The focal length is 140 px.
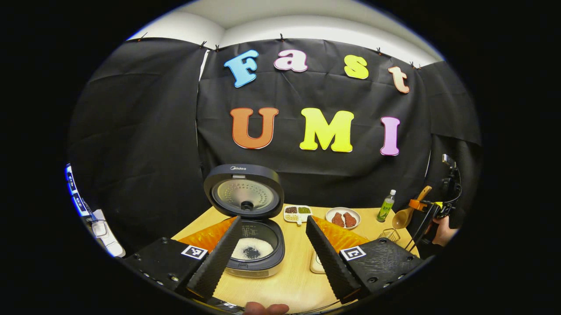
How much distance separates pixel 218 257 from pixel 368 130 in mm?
945

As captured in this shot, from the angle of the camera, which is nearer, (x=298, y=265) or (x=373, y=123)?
(x=298, y=265)

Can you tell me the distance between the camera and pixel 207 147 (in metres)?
0.899

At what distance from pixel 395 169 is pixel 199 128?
1.376 meters

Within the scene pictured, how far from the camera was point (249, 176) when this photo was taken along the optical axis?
297 mm

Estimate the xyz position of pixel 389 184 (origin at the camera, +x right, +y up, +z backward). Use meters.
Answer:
(0.739, -0.190, -0.707)

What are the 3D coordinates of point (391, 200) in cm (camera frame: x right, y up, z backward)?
(54.4, -22.2, -48.8)

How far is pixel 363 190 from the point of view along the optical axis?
793 mm

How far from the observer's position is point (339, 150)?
801 mm

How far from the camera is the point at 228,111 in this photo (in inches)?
33.33

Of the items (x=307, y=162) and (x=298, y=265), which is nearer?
(x=298, y=265)

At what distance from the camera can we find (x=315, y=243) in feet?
0.355

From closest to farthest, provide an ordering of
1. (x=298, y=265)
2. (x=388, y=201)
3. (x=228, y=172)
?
(x=228, y=172)
(x=298, y=265)
(x=388, y=201)

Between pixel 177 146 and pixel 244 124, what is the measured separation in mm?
480

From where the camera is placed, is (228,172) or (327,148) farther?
(327,148)

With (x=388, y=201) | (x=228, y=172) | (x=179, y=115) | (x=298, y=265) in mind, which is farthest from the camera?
(x=179, y=115)

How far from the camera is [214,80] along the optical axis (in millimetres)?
789

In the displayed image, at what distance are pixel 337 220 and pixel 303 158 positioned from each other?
0.459m

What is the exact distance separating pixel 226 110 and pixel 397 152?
3.899 feet

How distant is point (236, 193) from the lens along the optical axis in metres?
0.368

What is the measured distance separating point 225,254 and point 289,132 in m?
0.803

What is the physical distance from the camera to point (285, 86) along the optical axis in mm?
770

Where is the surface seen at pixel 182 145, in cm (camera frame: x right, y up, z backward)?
(-63.7, 11.1, -75.5)
